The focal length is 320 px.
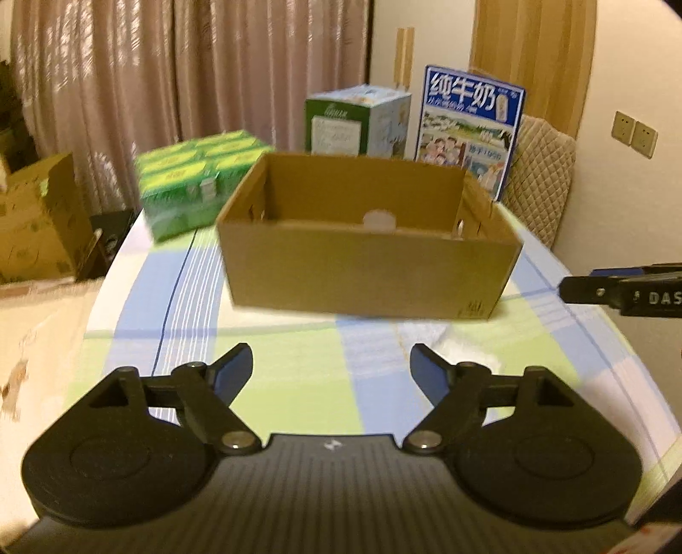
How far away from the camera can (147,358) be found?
0.319 m

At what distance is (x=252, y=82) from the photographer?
4.073 feet

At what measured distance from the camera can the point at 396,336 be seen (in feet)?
1.216

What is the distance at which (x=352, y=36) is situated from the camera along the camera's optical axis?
117.7 cm

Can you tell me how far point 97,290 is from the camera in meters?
0.756

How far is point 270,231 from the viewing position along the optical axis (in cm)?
31.1

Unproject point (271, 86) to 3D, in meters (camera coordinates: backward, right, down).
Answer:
(-1.248, -0.274, -0.837)

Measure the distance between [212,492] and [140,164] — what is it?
0.648 metres

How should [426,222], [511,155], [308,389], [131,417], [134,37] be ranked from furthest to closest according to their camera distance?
[134,37] → [511,155] → [426,222] → [308,389] → [131,417]

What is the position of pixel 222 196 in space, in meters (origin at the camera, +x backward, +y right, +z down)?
(-0.504, -0.185, -0.127)

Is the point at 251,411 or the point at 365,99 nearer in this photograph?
the point at 251,411

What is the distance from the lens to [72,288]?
75.3 cm

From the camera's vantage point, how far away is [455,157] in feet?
2.165

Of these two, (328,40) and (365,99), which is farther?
(328,40)

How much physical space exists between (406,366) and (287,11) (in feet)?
4.801

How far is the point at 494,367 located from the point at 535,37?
33.98 inches

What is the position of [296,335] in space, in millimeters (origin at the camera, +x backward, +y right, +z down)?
(-365, -42, 75)

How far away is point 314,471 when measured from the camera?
52 millimetres

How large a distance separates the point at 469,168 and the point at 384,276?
476 mm

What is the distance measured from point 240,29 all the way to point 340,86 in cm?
56.7

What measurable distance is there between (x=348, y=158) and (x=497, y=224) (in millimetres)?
240

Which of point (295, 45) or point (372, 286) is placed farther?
point (295, 45)

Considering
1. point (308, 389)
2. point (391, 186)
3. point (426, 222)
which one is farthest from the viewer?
point (426, 222)
